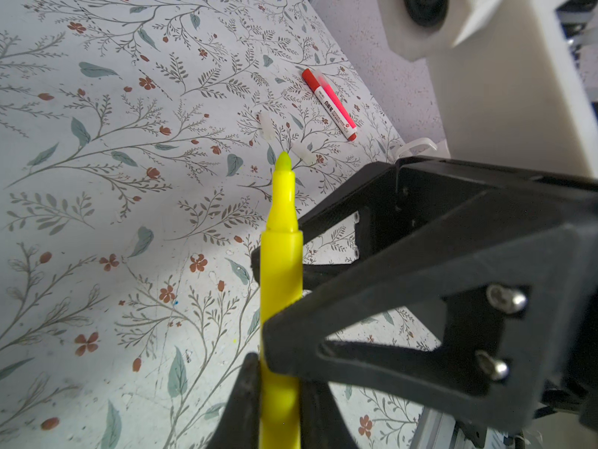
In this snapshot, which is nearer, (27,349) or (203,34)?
(27,349)

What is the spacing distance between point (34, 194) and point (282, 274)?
220mm

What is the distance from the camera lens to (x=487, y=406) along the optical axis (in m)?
0.077

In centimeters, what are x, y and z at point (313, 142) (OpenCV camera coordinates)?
(2.0, -12.1, 39.9)

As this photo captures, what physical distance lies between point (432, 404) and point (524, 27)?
102mm

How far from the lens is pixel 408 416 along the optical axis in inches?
11.79

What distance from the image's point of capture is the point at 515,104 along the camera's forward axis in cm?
8.5

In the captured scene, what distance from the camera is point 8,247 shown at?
0.160 meters

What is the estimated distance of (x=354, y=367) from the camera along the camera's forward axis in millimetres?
76

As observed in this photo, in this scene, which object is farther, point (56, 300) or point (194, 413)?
point (194, 413)

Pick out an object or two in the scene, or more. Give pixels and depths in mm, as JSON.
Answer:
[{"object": "yellow pen", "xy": [280, 271], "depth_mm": 86}]

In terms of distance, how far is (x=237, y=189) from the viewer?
11.17 inches

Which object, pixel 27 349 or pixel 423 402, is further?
pixel 27 349

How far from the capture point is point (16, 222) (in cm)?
16.7

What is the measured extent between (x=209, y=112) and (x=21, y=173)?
0.615 ft

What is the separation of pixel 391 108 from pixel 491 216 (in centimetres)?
65.2

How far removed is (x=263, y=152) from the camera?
0.330 metres

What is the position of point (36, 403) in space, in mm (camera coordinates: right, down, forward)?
(-160, 102, 143)
